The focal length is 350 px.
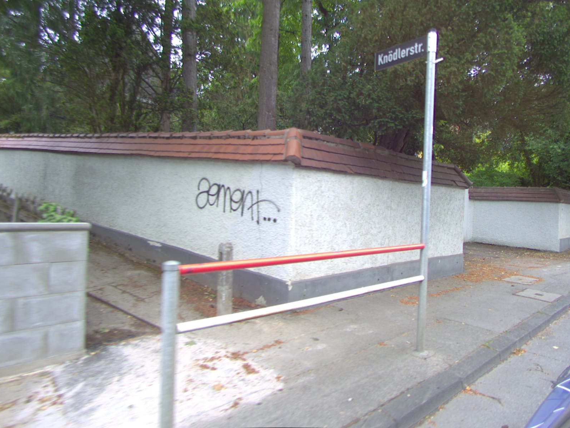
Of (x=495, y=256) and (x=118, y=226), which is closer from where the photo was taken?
(x=118, y=226)

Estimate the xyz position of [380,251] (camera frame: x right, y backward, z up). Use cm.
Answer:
(153, -568, -58)

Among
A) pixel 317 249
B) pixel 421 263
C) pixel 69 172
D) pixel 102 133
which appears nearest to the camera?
pixel 317 249

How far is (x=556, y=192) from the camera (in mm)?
13173

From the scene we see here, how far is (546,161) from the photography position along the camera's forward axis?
643 inches

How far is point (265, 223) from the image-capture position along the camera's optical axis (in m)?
4.63

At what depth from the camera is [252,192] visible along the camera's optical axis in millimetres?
4728

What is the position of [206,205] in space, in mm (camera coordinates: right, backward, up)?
(-1186, -5323, 128)

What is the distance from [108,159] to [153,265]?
251 cm

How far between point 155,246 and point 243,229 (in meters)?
2.09

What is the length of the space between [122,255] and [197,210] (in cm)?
206

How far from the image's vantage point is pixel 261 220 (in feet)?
15.3

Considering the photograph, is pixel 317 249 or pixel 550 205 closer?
pixel 317 249

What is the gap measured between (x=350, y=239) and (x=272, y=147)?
1.74 meters

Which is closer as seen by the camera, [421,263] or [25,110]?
[421,263]

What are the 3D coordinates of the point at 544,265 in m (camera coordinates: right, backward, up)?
(6.83, -9.32, -1.29)

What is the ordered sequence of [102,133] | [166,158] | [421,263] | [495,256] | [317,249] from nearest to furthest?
[317,249]
[166,158]
[421,263]
[102,133]
[495,256]

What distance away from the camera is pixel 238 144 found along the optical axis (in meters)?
4.92

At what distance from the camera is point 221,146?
16.7 feet

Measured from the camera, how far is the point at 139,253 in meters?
6.43

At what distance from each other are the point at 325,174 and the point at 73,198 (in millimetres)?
6368

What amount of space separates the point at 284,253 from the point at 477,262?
259 inches

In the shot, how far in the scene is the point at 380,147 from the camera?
23.0 feet
